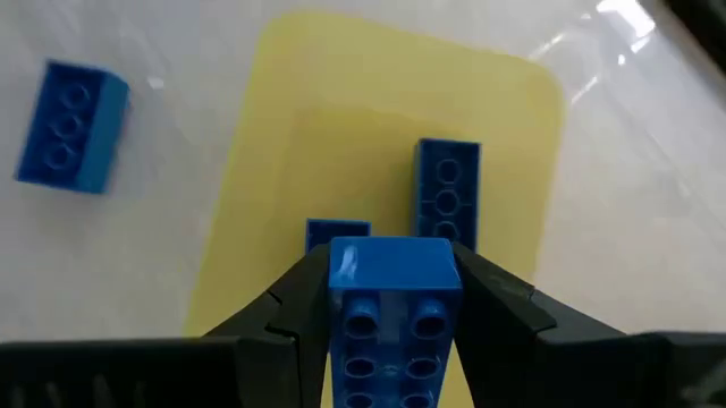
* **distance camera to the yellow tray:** 21.8 cm
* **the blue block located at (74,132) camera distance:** 18.6 cm
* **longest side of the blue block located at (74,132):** 6.3 cm
